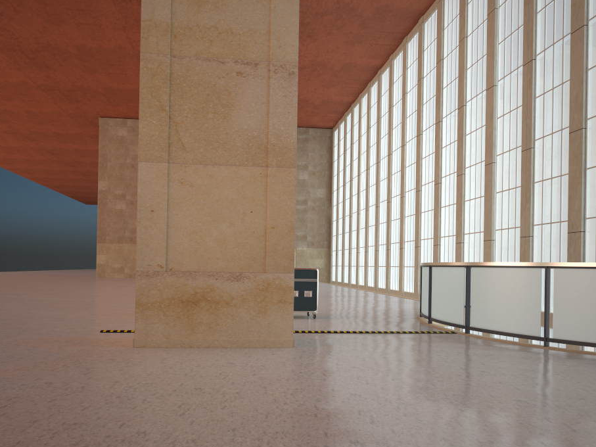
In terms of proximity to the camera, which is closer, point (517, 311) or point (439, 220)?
point (517, 311)

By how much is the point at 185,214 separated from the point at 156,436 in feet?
20.9

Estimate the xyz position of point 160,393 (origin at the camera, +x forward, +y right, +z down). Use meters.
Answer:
(7.03, -1.70, 2.08)

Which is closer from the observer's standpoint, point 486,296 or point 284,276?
point 284,276

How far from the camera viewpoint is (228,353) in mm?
10290

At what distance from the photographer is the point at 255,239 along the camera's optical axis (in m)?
11.3

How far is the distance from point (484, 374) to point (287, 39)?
7.26m

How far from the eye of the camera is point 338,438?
17.3 ft

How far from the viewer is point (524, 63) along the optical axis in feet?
79.0

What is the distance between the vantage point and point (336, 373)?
854 centimetres

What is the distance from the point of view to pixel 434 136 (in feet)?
114

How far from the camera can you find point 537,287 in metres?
12.2

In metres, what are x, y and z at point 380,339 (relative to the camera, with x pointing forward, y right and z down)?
(12.78, 1.84, 2.58)

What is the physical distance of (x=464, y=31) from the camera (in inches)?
1195

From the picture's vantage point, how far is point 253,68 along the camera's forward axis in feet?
38.0

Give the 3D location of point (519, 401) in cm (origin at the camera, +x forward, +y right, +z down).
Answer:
(693, 269, 216)

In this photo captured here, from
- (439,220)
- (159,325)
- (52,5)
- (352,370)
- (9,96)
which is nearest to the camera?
(352,370)

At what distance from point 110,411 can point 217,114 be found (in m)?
6.74

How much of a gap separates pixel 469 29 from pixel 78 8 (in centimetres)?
2359

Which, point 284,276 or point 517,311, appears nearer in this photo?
point 284,276

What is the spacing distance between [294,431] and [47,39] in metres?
43.4

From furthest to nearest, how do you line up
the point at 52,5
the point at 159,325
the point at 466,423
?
the point at 52,5, the point at 159,325, the point at 466,423

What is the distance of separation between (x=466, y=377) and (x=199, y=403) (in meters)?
4.08
